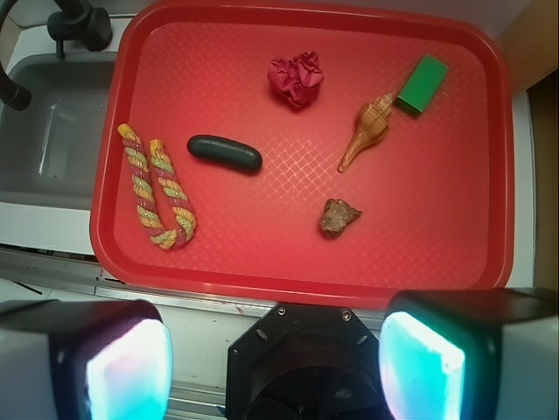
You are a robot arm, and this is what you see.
Can you tell how far the green block near x=421, y=84 is from the camera? [metres] Roughly is fine. Use a full sentence.

From where the picture was taken, the green block near x=421, y=84 is about 0.28 m away.

Say how far the green block near x=421, y=84 is from the crumpled red wad near x=297, y=79. [metres] Roughly is fine. Use a full sentence.

Taking depth into account, the green block near x=421, y=84 and the crumpled red wad near x=297, y=79 are 0.13 m apart.

Tell me the distance from the viewpoint to the crumpled red wad near x=297, y=79. [metres] Roughly is fine. Use a full sentence.

The depth of the crumpled red wad near x=297, y=79 is 0.26 m.

How far does the point at x=391, y=17 sit from the red tray near x=262, y=249? [metres] Roughly is fine. Use a full sentence.

The straight-line distance between the red tray near x=262, y=249 and the point at x=391, y=17 is 0.27 m.

Please report the distance between the lens and the plastic pickle near x=225, y=153. [metres] Roughly is fine. Use a full sentence.

The plastic pickle near x=225, y=153 appears at a camera distance of 0.27 m.

Quick one: depth of the tan seashell near x=367, y=130? [metres] Roughly is fine. Use a full sentence.

The tan seashell near x=367, y=130 appears at a camera distance of 0.27 m.

what is distance of the small rock near x=338, y=218 to the camera
[metres] Roughly is fine. Use a full sentence.

The small rock near x=338, y=218 is at a depth of 0.25 m.

